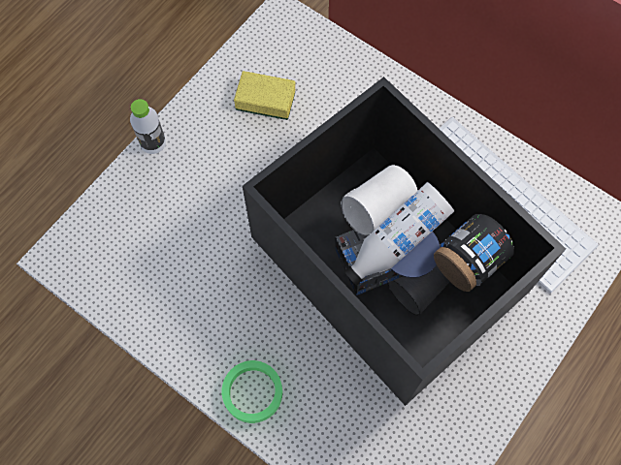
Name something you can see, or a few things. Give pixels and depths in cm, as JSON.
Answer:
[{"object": "bottle", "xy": [400, 232], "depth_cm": 121.9}]

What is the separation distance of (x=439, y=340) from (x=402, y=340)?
6.3cm

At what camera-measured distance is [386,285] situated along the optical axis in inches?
55.34

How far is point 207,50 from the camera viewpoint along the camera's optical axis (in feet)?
7.862

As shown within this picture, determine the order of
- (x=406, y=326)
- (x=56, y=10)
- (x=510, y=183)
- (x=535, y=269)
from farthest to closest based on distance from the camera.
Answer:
(x=56, y=10) > (x=510, y=183) > (x=406, y=326) > (x=535, y=269)

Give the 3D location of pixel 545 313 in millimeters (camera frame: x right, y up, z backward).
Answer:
(408, -141, -1390)

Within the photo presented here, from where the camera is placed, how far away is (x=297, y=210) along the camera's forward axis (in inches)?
57.40

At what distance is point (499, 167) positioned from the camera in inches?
58.08

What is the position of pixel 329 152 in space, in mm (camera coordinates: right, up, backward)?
(32, 136, -1359)

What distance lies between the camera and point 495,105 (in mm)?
1846

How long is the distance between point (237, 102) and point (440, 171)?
16.38 inches

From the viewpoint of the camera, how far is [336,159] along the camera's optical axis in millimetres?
1408

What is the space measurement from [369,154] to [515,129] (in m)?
0.531

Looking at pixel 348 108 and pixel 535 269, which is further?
pixel 348 108

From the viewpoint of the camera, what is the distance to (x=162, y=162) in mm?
1497

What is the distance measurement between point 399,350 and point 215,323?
377mm

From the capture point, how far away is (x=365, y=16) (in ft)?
6.240

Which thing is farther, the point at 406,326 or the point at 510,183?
the point at 510,183
